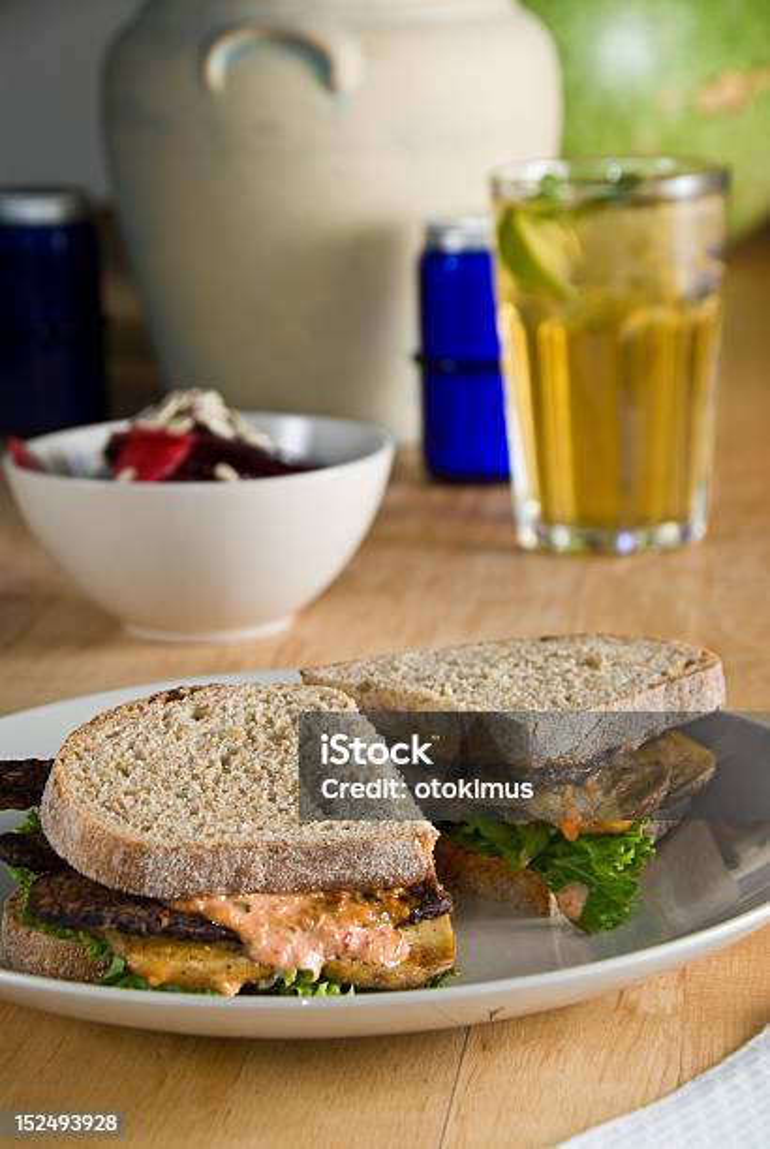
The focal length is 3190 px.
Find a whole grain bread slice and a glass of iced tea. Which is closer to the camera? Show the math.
Whole grain bread slice: at (543, 691), depth ≈ 86.4 cm
Glass of iced tea: at (609, 348), depth ≈ 115.5 cm
Depths: 86.4 < 115.5
Closer: whole grain bread slice
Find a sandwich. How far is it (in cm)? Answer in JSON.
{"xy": [566, 759], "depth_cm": 83.5}
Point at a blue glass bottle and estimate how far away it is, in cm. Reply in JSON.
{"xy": [461, 355], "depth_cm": 129.4}
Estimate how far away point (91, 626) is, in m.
1.098
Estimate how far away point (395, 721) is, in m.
0.867
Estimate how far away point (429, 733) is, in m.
0.857
